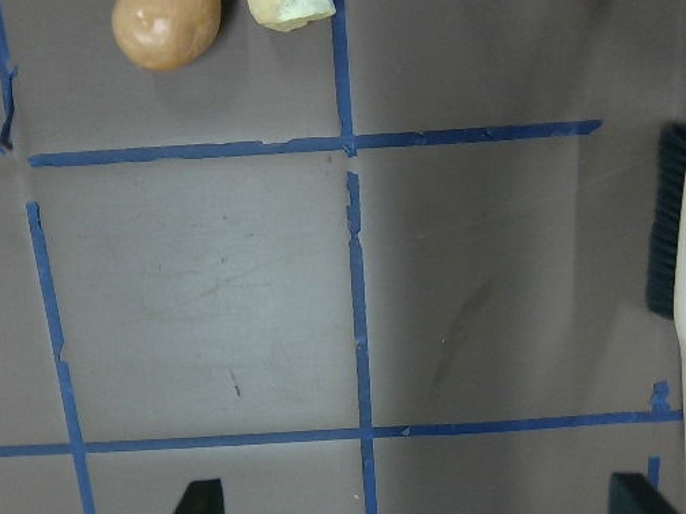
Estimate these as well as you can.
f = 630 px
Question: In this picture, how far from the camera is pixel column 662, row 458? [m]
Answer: 0.52 m

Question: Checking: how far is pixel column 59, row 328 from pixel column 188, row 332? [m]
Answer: 0.10 m

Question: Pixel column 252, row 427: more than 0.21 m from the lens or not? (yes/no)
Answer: yes

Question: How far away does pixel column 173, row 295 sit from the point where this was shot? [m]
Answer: 0.49 m

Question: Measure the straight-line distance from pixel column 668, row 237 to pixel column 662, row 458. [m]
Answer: 0.19 m

